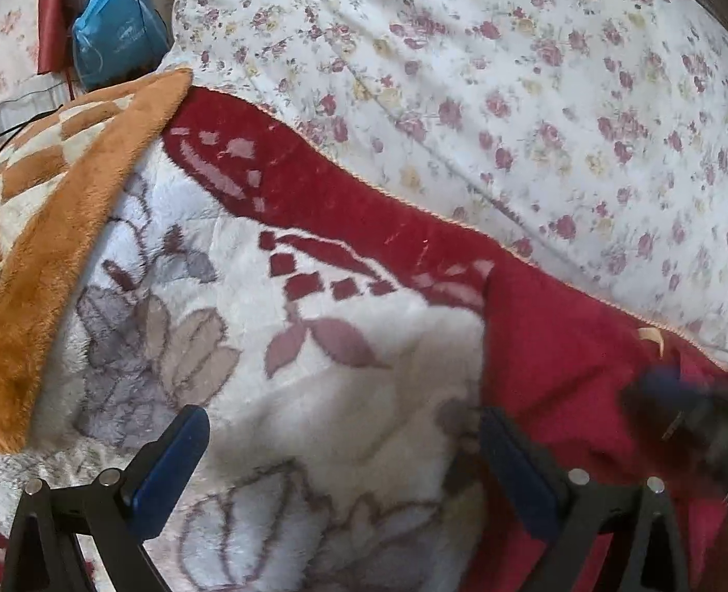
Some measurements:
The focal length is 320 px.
depth from camera for the surface at (216, 265)
Reply in plain English. The surface at (216, 265) lies at roughly 22.2 cm from the camera.
depth from camera for the surface at (597, 208)
Reply in plain English. The surface at (597, 208) lies at roughly 26.1 cm from the camera.
depth from camera for the surface at (500, 350)
Reply in plain English. The surface at (500, 350) lies at roughly 17.7 cm from the camera.
depth from camera for the surface at (460, 67)
Reply in plain English. The surface at (460, 67) lies at roughly 26.9 cm from the camera.
